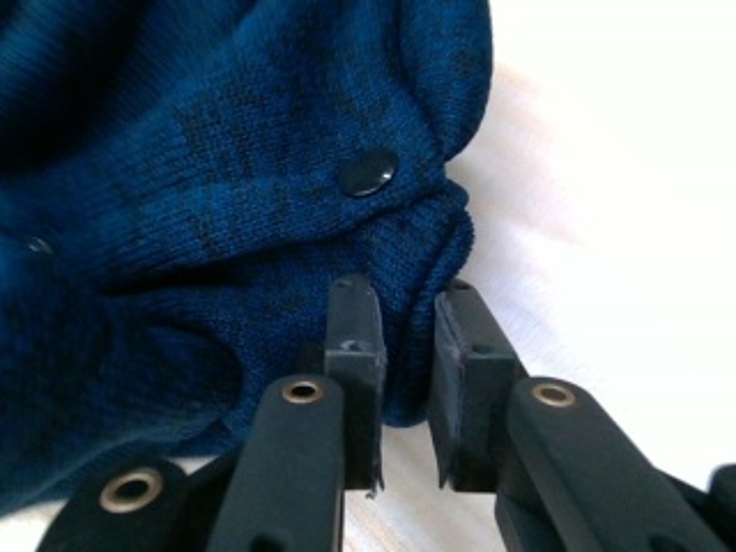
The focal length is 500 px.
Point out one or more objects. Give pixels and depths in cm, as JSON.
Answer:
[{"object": "dark snap button", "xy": [369, 173], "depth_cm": 9.5}, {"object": "thick hem", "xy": [442, 231], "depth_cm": 9.6}]

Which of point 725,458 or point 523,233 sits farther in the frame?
point 523,233

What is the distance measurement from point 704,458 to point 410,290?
8.2 centimetres

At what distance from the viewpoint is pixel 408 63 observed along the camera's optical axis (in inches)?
4.07

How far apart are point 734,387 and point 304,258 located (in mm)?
107

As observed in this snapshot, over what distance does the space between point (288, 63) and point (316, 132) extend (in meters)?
0.014

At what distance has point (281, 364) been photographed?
0.103 m

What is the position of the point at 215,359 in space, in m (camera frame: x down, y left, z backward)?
(0.017, 0.031, -0.100)

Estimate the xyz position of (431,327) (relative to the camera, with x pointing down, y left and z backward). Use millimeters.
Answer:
(10, -12, -95)

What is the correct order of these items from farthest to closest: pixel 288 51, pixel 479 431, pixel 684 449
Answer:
pixel 684 449, pixel 288 51, pixel 479 431

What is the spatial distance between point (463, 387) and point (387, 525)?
0.211 ft

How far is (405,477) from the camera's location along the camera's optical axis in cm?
12.6

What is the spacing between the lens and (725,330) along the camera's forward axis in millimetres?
128

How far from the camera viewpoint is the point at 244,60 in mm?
96

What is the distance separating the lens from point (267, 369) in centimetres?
10.3

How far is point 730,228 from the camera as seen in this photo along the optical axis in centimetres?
13.9

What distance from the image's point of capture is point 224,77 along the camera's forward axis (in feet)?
0.317

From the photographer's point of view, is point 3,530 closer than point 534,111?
Yes
